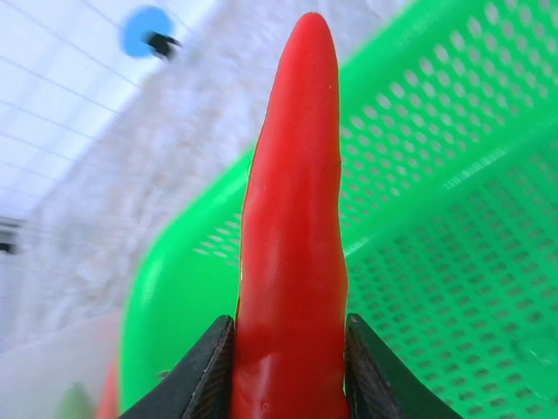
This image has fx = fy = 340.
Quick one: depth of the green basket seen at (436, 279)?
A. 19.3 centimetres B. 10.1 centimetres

A

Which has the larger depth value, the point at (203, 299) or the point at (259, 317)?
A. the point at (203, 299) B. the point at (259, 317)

A

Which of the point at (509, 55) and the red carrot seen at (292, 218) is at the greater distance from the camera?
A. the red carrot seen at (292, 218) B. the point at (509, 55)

B

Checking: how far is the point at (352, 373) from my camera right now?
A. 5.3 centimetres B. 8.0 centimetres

B

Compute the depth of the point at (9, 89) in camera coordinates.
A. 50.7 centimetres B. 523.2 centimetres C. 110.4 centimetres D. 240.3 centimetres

A

